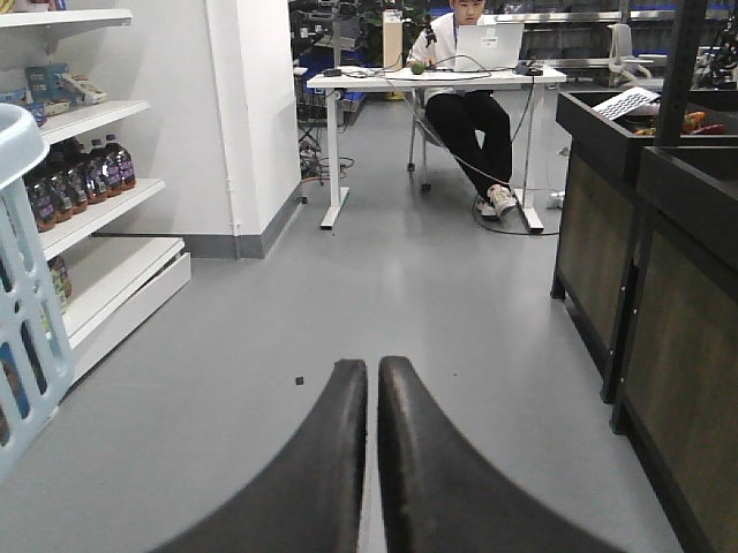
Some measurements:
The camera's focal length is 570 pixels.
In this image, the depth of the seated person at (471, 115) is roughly 3.12 m.
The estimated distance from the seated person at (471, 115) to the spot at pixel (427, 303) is 1.39 m.
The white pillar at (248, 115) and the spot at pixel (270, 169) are 0.38 m apart.
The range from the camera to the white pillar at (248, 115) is 2.37 m.
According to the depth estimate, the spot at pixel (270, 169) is 2.71 m from the camera.
